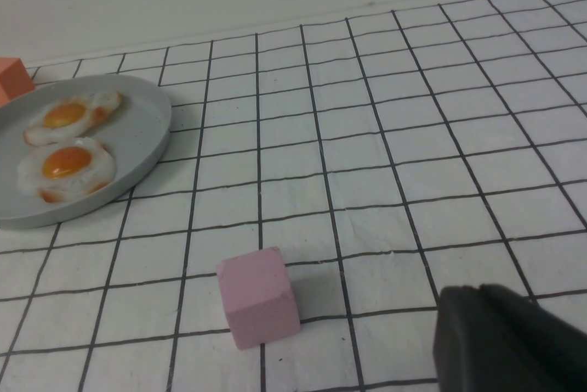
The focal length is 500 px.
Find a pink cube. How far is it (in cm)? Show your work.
Position in the image: (258, 303)
Endpoints: (246, 254), (269, 341)
Apparent size = sqrt((269 - 246)**2 + (341 - 254)**2) = 90 px
Real size ~ 4.7 cm
Distance = focal length * real size / apparent size = 500 * 4.7 / 90 = 26.1 cm
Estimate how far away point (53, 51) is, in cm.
56.1
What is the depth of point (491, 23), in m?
0.480
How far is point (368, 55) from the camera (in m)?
0.469
